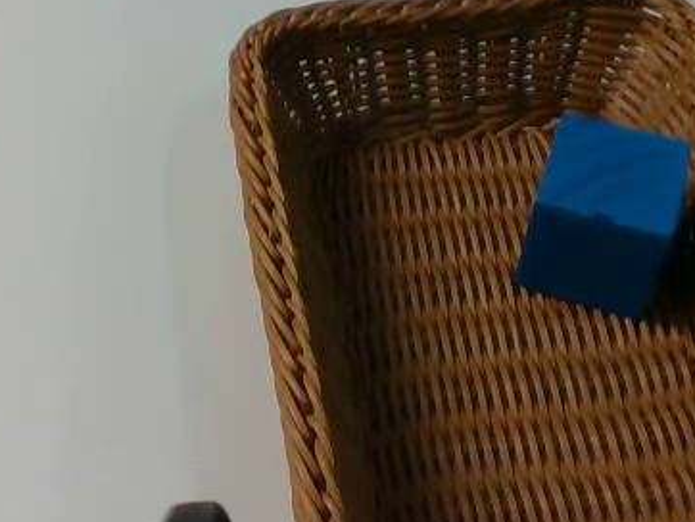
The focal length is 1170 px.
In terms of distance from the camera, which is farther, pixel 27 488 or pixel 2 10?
pixel 2 10

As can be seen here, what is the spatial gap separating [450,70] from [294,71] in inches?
2.73

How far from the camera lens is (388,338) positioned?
459mm

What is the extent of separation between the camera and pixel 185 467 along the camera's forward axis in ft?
1.407

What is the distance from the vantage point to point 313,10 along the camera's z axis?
0.493m

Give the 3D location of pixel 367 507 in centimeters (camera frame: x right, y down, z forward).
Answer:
(0.7, 8.5, 40.7)

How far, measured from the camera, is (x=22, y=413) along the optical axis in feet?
1.446

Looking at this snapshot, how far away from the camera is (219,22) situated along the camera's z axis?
582 millimetres

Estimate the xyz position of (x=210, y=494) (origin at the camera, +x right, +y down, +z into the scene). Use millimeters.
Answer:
(-49, 84, 423)

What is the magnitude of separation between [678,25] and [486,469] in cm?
20.5

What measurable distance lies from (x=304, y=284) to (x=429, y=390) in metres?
0.068

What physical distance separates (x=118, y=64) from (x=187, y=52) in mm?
34

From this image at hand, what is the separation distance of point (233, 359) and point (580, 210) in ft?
0.471

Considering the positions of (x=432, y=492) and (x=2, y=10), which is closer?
(x=432, y=492)

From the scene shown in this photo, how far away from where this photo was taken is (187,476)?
426 mm

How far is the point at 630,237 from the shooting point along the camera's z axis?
0.430m

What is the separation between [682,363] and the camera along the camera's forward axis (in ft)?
1.496

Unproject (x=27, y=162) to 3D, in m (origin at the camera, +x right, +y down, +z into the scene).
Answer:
(-0.143, -0.044, 0.520)

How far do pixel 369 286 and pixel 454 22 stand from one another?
120mm

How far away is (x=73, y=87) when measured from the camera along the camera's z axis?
55.0cm
